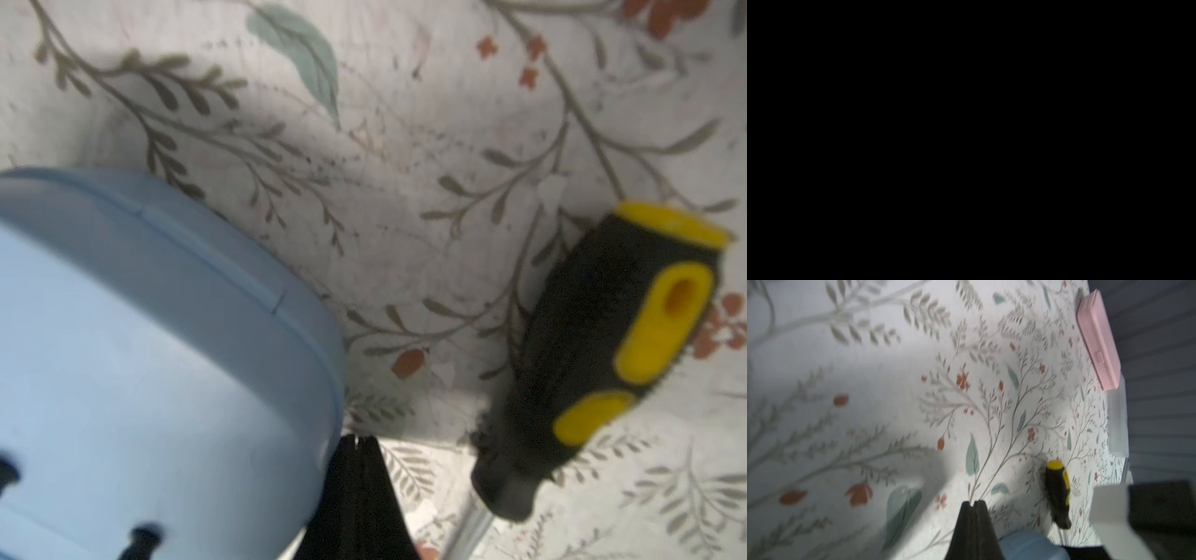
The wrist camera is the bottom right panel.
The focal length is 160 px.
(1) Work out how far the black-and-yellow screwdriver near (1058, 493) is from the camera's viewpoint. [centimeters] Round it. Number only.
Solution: 18
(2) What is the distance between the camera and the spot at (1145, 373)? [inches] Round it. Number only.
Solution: 16
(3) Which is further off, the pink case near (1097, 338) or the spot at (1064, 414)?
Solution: pink case near (1097, 338)
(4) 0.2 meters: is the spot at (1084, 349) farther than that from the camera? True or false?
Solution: True
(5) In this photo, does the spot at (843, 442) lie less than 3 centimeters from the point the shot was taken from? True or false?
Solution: False
